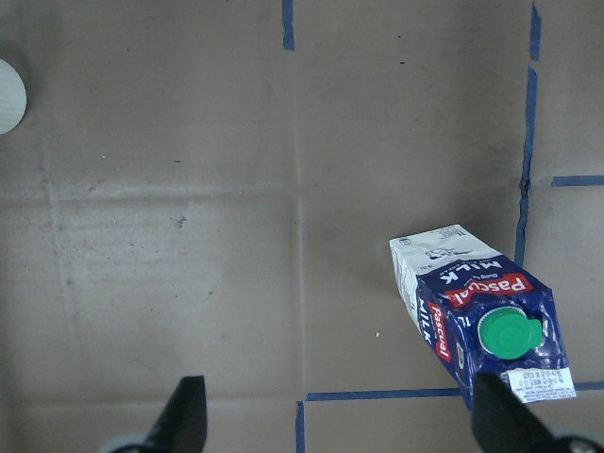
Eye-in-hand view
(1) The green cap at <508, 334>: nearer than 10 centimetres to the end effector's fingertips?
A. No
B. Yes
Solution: A
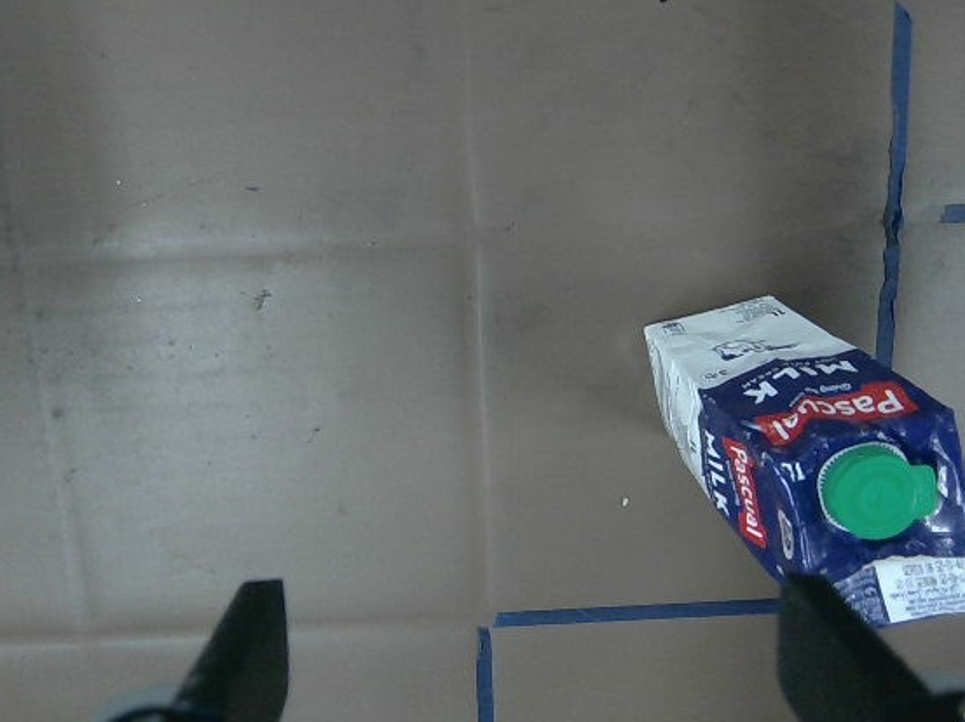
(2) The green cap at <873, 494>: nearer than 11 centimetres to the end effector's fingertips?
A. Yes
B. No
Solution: B
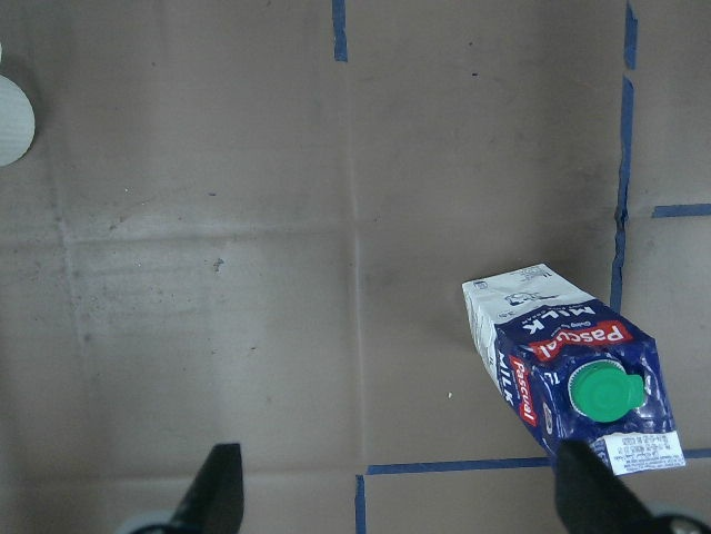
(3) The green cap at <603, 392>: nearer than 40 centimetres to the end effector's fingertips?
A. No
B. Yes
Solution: B
